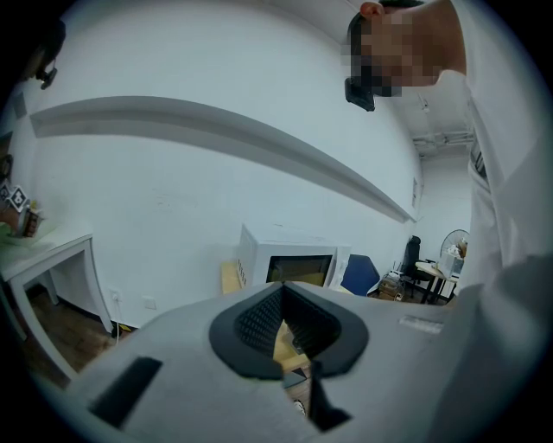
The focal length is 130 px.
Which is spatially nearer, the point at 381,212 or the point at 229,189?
the point at 229,189

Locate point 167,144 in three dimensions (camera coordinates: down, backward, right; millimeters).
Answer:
(-389, -500, -587)

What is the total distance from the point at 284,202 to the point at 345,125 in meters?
0.73

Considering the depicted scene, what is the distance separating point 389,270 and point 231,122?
313.3 centimetres

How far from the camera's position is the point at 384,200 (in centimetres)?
139.5

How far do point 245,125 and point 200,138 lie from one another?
25.6 centimetres

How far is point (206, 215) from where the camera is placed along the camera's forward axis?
0.65 m

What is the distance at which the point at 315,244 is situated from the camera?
0.46 metres

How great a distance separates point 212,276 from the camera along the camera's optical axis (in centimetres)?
69.6

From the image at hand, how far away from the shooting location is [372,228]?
1395 millimetres

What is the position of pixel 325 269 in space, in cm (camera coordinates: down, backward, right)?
(20.3, -49.3, 18.5)

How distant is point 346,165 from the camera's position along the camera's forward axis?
2.694 feet

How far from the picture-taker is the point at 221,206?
0.68m

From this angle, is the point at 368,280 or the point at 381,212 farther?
the point at 381,212

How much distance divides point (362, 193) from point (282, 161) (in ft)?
3.10

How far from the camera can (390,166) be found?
1169 millimetres

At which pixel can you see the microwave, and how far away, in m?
(289, 257), 0.403 m

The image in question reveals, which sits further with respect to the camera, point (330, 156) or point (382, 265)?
point (382, 265)
